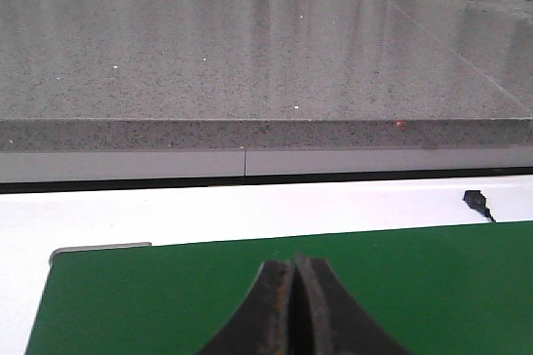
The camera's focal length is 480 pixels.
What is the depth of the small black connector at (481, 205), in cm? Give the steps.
True size: about 4.9 cm
Opposite edges: (466, 190), (492, 216)
Size in pixels = sqrt((492 - 466)^2 + (216 - 190)^2) = 37 px
Distance from the camera = focal length * true size / size in pixels = 480 * 4.9 / 37 = 63.6 cm
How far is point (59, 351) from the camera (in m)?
0.322
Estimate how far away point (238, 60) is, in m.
0.716
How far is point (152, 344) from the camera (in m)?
0.333
